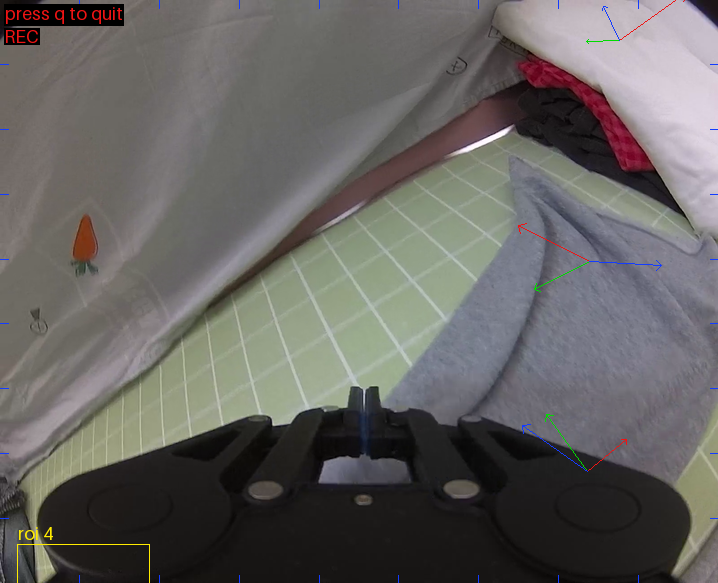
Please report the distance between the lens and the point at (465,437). 8.1 centimetres or so.
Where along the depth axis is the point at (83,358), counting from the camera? Roughly 31.4 centimetres from the viewpoint.
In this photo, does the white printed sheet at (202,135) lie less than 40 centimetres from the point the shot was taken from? yep
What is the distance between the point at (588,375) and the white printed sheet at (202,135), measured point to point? Best guess: 34.2 centimetres.
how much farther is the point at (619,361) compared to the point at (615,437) Approximately 2.5 centimetres.
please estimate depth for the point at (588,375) It's roughly 17.2 centimetres from the lens.
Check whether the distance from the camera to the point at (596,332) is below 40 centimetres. yep
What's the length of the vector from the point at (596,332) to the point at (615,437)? About 7.3 centimetres.
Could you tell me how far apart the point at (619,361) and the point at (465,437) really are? Roughly 16.3 centimetres.
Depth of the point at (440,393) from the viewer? Close to 18.9 centimetres.
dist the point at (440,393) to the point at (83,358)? Estimated: 42.8 centimetres.
